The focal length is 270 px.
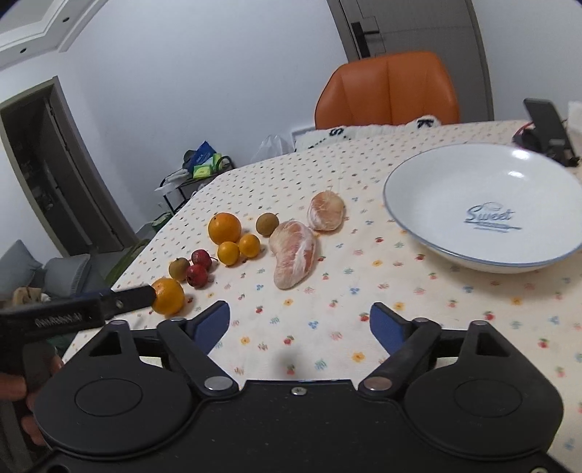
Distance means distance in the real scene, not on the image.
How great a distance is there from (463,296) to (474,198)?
0.125 m

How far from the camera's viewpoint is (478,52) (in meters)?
1.074

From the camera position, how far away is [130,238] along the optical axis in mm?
2411

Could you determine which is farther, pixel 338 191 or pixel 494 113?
pixel 494 113

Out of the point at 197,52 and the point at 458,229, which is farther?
the point at 197,52

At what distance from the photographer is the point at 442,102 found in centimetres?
56.8

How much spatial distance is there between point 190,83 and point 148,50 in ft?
1.661

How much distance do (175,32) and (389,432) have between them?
2.187m

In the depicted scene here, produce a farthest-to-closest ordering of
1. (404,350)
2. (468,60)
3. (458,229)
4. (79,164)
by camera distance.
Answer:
(79,164) → (468,60) → (458,229) → (404,350)

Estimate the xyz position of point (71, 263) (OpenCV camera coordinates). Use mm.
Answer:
(-1353, 138, 1185)

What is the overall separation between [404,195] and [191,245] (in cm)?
28.2

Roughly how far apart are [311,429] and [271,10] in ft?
6.133

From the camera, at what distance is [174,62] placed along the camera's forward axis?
1.505 metres

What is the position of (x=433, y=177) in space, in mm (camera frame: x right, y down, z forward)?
(145, -69, 264)

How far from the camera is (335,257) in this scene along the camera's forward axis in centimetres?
24.4

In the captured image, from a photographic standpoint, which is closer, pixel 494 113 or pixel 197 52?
pixel 494 113

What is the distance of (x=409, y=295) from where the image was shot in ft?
0.599

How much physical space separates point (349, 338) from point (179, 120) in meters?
2.131

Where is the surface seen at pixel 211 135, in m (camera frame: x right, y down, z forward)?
(-0.656, -0.783, 1.838)

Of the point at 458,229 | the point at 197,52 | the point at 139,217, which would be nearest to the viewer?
the point at 458,229

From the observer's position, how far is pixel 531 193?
0.199 meters

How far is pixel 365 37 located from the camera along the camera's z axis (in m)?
1.231

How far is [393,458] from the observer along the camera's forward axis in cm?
3.3
